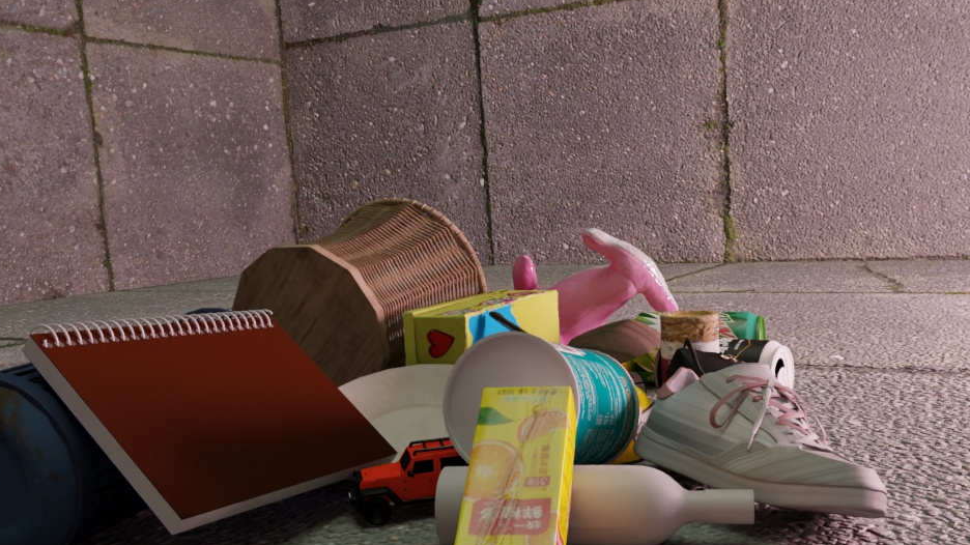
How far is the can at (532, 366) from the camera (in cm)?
70.4
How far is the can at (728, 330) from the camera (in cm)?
108.1
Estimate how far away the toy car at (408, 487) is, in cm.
68.8
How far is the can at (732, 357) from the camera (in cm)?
96.2
